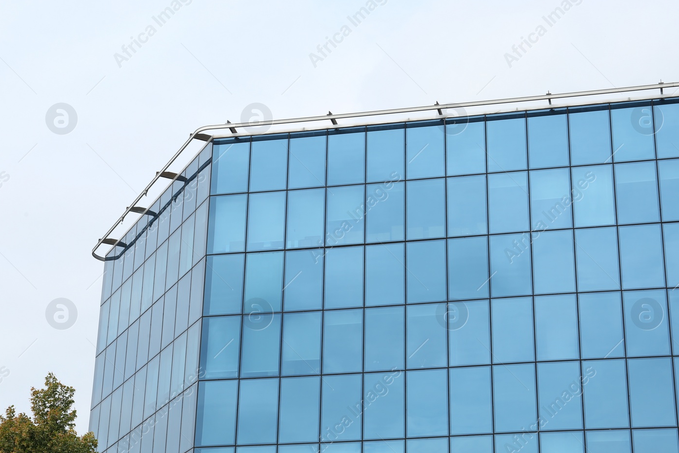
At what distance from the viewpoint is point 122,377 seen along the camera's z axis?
41127 millimetres

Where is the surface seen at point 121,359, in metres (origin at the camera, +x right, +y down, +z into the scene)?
(-9.46, 5.77, 41.62)

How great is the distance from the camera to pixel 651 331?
31.6m

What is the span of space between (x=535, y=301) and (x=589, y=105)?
300 inches

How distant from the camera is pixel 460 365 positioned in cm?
3268

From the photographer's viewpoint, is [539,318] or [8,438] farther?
[539,318]

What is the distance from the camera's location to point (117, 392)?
41.4 m

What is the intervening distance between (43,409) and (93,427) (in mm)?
16140

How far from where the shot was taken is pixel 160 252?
131 ft

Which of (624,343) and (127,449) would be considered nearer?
(624,343)

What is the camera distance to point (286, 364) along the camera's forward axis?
34.1 metres

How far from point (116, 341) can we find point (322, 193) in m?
13.1

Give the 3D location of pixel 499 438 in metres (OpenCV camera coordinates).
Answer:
(5.28, 7.02, 31.57)

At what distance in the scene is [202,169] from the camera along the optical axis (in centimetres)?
3798

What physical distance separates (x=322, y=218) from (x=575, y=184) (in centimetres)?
929

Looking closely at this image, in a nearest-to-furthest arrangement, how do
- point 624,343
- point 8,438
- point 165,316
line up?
1. point 8,438
2. point 624,343
3. point 165,316

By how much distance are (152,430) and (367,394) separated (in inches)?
371

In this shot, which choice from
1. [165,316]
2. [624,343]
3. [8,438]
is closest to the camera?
[8,438]

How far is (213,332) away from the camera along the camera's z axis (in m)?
35.2

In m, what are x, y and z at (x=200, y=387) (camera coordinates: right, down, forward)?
(-5.02, 5.81, 34.61)

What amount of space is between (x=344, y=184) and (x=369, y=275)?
3.71 m

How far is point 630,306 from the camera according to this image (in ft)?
105
